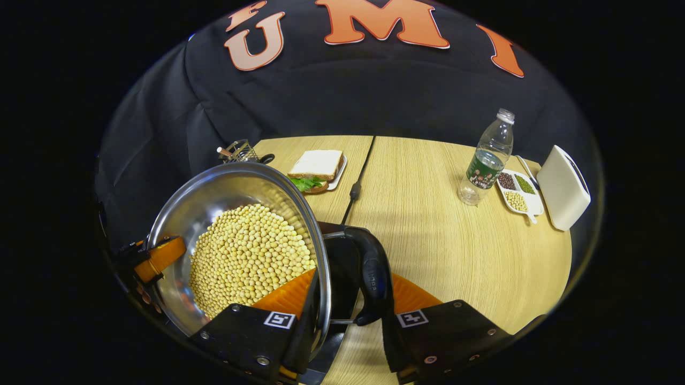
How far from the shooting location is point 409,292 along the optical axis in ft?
0.296

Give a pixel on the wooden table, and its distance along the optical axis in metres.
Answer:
[444, 251], 0.232 metres

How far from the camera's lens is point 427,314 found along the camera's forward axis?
58mm

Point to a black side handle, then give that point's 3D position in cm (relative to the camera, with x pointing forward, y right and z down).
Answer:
(372, 278), at (10.2, 2.0, 6.3)

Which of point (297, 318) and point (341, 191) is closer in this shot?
point (297, 318)

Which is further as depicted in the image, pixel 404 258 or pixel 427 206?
pixel 427 206

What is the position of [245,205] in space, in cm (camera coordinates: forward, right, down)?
(20.7, -13.4, 1.4)

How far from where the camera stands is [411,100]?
420 millimetres

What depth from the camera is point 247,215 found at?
0.659 ft

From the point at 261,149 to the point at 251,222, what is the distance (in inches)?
18.09

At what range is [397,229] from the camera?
0.915 feet

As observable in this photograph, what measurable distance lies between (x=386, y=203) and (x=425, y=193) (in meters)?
0.090

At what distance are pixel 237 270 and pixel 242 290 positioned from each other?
27 millimetres

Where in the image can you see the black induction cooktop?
[340,268]

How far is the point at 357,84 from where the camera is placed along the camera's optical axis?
405 mm

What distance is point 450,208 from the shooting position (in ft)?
0.944

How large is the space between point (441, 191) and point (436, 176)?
2.05 inches

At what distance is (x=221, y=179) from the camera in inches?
6.70

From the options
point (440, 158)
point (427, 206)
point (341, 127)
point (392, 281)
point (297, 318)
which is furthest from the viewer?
point (341, 127)

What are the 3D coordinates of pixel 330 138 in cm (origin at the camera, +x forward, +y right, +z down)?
(54.1, -4.4, -22.2)
